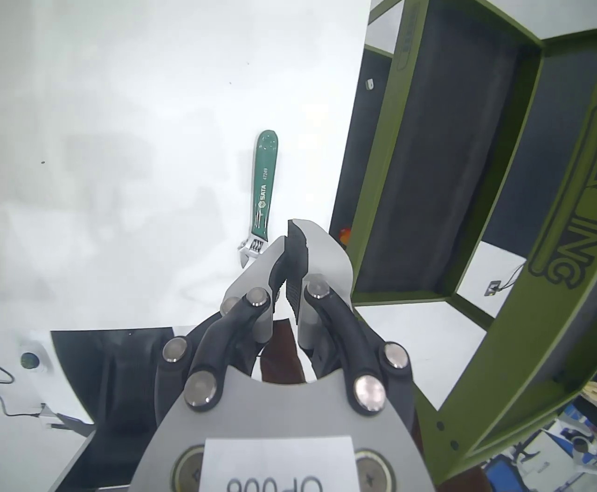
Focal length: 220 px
Operator: Estimate the distance between the camera and the green-handled wrench located at (x=262, y=185).
(1) 42.9 cm (2) 23.1 cm (3) 12.4 cm (4) 6.7 cm
Robot: 2
Operator: What's the 3D distance point (x=324, y=178) to the green-handled wrench located at (x=262, y=185)?
(1) 21.0 cm (2) 12.3 cm (3) 7.2 cm (4) 35.9 cm
Robot: 3
Operator: How far does point (x=198, y=253) lie from the point of view of this shot?
(1) 25.1 cm (2) 16.4 cm
Robot: 1
